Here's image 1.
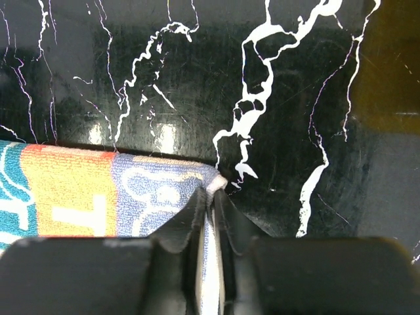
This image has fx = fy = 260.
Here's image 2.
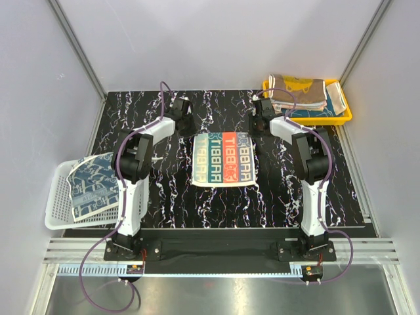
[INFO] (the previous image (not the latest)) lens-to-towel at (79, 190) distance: 16.2 centimetres.
